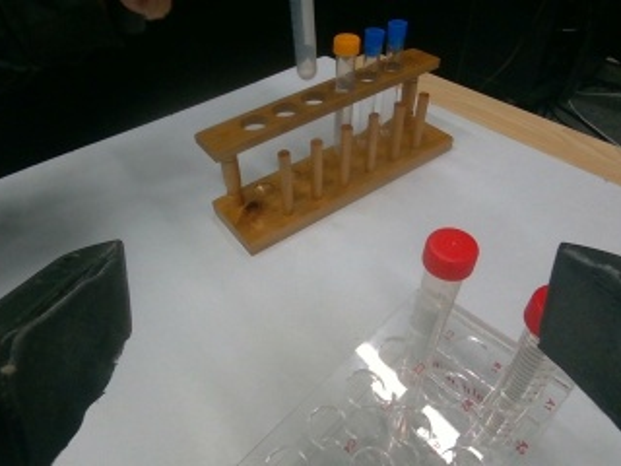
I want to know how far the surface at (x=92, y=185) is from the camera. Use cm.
42.0 cm
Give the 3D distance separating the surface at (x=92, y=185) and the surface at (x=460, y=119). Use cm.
40.5 cm
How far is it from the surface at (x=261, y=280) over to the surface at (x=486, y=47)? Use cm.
143.8 cm
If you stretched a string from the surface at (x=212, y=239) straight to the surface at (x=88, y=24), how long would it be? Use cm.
18.0 cm
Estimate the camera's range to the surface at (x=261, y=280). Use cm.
32.5 cm
